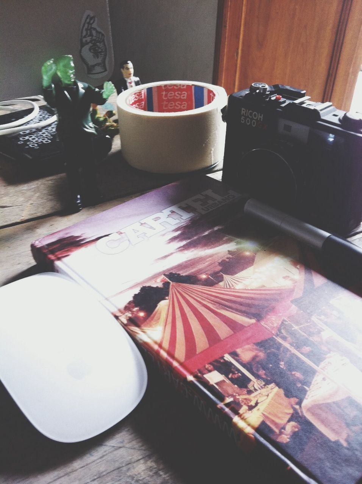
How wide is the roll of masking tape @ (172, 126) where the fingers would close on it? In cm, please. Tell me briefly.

Probably around 8.5 cm.

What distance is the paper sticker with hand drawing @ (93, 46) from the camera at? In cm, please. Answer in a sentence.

The camera is 67.4 cm from the paper sticker with hand drawing @ (93, 46).

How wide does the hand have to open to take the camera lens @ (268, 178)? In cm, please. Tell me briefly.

Somewhere near 5.1 cm.

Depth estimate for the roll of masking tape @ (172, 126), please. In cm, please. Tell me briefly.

Around 47.5 cm.

